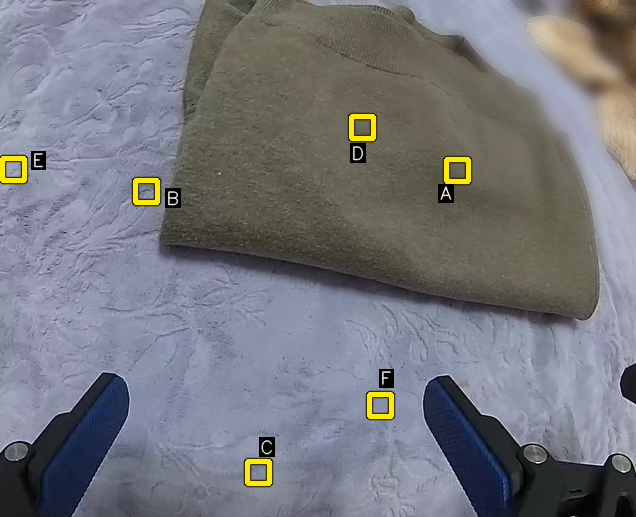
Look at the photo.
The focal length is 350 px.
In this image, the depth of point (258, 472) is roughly 17.7 centimetres.
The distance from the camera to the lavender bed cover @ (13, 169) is 18.1 centimetres.
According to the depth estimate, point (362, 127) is 24.5 centimetres from the camera.
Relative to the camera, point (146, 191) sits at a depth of 20.7 centimetres.
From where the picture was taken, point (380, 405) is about 21.2 centimetres away.
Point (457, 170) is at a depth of 25.9 centimetres.
